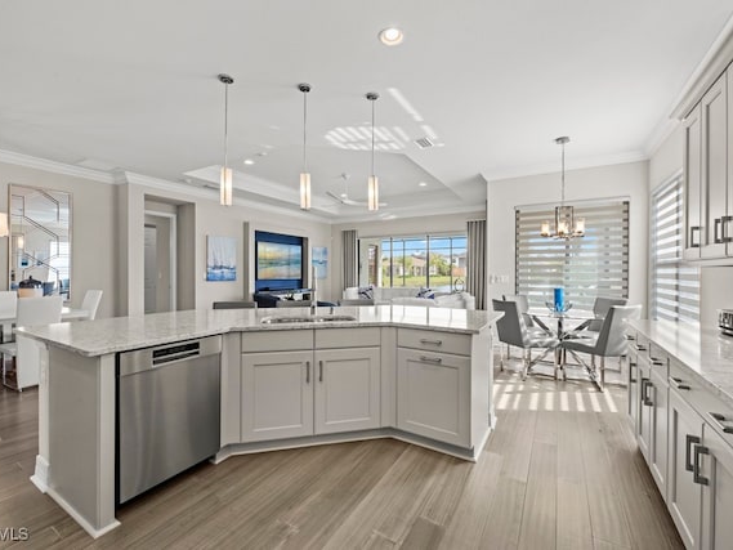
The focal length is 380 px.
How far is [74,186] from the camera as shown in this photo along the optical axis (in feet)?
16.5

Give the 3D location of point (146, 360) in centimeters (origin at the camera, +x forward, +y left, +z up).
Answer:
(177, 107, -41)

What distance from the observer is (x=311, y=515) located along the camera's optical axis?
177cm

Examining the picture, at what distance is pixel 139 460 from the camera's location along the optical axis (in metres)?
1.77

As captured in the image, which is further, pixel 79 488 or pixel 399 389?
pixel 399 389

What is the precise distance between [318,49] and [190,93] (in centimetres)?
129

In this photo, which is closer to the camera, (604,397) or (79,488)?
(79,488)

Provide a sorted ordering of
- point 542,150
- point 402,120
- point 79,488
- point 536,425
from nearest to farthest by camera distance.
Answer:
point 79,488
point 536,425
point 402,120
point 542,150

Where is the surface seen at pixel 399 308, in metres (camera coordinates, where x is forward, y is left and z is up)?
(3.28, -0.28, -0.29)

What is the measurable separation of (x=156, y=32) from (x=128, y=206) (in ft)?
12.6

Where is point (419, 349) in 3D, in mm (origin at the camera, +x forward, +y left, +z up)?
(2448, -337, -483)

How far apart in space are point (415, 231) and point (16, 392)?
7.39 m

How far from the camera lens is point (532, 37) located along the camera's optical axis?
7.87 ft

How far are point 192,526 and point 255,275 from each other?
6.24 m

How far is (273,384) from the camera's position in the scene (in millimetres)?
2322

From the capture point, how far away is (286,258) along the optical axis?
846cm

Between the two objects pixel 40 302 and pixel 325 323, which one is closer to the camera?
pixel 325 323

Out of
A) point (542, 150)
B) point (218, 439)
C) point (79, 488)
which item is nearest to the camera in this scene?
point (79, 488)

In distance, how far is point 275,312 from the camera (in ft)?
9.54

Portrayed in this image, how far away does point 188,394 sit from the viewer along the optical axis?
200 cm

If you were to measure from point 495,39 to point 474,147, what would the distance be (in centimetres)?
202

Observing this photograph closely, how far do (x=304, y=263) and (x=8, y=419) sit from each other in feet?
21.5

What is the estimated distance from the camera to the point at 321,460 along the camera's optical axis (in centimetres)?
228
